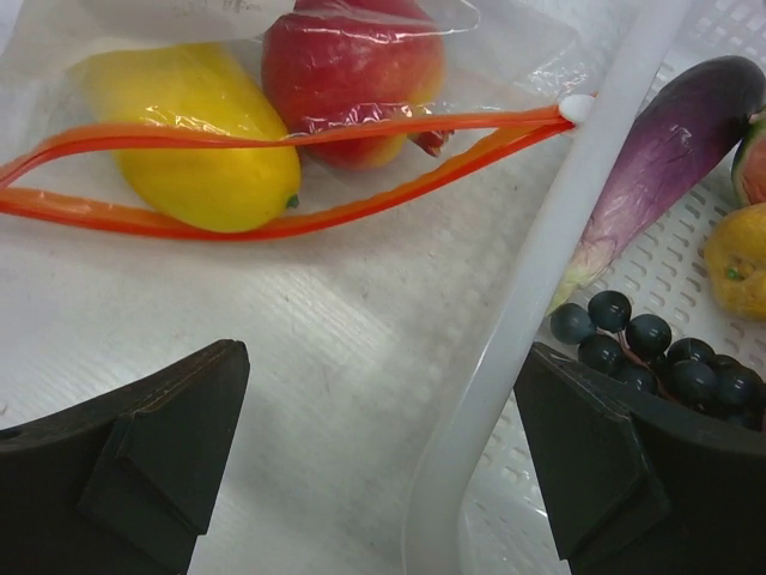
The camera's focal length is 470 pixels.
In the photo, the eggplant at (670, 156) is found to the right of the gripper.
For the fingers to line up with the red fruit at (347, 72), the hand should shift 0.4 inches left.
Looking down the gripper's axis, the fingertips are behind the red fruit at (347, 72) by 3.7 inches.
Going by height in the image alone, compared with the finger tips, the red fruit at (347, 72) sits higher.
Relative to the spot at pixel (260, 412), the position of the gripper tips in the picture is higher.
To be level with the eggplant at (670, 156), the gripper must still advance 3.8 inches.
